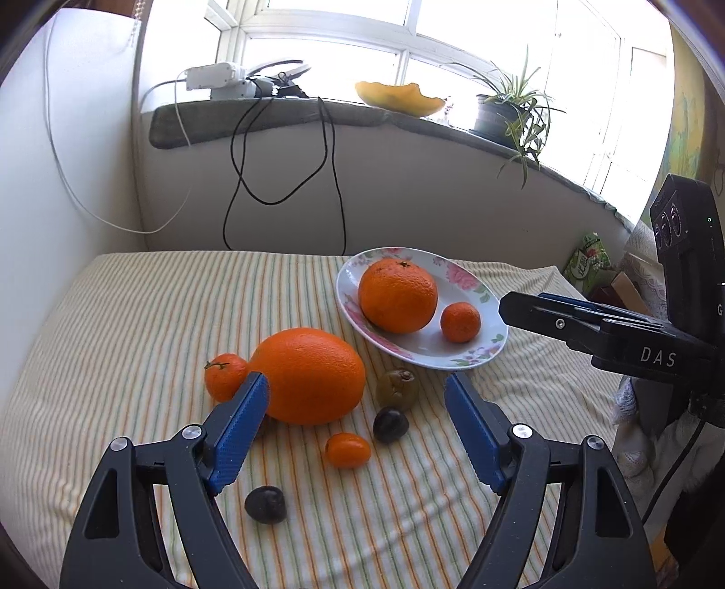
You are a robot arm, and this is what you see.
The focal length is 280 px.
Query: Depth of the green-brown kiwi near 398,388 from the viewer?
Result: 18.9 centimetres
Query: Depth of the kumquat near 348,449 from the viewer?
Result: 15.1 centimetres
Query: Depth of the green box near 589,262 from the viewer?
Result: 63.4 centimetres
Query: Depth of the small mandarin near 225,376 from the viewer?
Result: 16.6 centimetres
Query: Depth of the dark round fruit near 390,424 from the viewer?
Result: 17.2 centimetres
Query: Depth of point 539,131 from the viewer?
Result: 36.4 centimetres
